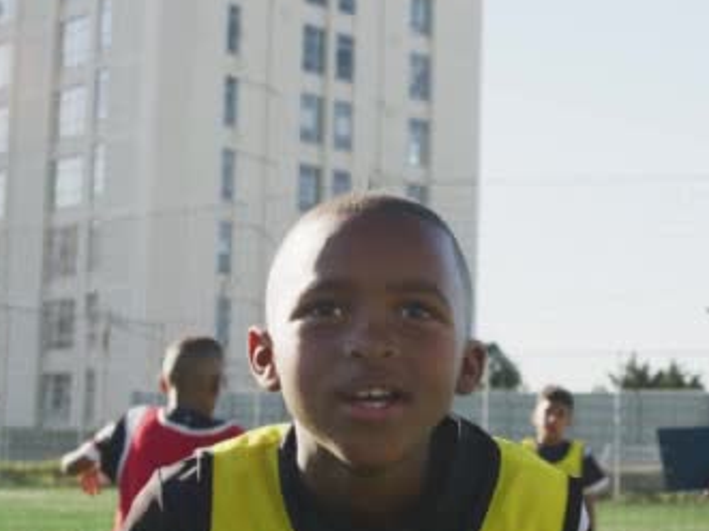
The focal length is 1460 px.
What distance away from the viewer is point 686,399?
88.5 feet

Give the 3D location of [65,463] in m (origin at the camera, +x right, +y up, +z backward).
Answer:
(-1.21, -0.83, -6.24)

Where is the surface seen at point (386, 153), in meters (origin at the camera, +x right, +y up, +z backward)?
(1.18, 4.10, -53.49)

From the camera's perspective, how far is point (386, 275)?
5.91ft

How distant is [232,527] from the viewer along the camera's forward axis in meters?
1.88

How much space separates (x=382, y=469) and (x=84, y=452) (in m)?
4.57

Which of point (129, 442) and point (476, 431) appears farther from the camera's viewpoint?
point (129, 442)

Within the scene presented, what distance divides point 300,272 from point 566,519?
19.4 inches

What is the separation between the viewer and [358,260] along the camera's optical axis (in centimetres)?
181

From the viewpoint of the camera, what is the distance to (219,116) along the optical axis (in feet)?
157

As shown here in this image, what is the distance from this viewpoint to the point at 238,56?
48.8m

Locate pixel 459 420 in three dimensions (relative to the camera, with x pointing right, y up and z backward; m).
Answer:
(0.15, -0.22, -2.04)

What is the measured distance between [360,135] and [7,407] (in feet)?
50.6

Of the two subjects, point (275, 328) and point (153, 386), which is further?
point (153, 386)

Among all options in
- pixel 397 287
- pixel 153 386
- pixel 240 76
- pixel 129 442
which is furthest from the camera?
pixel 240 76

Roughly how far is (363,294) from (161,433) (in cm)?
439

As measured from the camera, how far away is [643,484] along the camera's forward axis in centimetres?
2548

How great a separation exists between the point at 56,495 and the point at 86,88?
24.6m

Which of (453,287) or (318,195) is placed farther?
(318,195)

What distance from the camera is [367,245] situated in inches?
71.6

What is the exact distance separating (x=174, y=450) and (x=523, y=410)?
855 inches

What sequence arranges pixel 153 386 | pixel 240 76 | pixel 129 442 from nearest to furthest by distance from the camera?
1. pixel 129 442
2. pixel 153 386
3. pixel 240 76

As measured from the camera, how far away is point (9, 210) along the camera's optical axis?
5108 cm
